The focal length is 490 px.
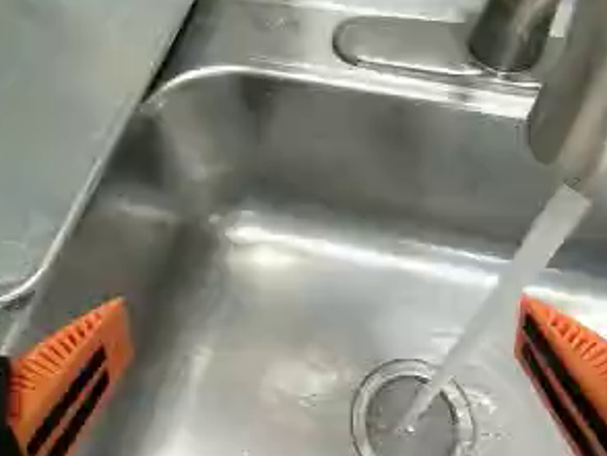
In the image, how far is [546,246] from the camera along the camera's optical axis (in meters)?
0.185

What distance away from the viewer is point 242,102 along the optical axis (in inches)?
16.08

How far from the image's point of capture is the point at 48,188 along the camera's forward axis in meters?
0.334

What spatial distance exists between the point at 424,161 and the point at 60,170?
0.282 m

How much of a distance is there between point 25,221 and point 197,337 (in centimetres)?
21.6

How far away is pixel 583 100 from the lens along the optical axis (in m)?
0.134

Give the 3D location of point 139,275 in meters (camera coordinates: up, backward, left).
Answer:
(-0.040, -0.428, 0.141)

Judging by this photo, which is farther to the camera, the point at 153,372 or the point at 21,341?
the point at 153,372

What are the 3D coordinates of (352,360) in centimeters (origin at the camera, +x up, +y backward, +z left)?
(-12.8, -48.6, -4.7)

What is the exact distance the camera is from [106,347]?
17.0 centimetres

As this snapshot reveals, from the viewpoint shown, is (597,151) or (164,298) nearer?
(597,151)

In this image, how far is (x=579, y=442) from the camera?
5.49 inches

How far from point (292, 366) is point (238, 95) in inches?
10.26

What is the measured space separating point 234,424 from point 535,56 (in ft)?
1.317

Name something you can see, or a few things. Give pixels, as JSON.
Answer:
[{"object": "drain", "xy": [413, 424]}]

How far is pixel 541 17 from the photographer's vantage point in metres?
0.298

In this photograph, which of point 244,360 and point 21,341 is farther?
point 244,360

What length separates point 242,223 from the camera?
0.518 meters
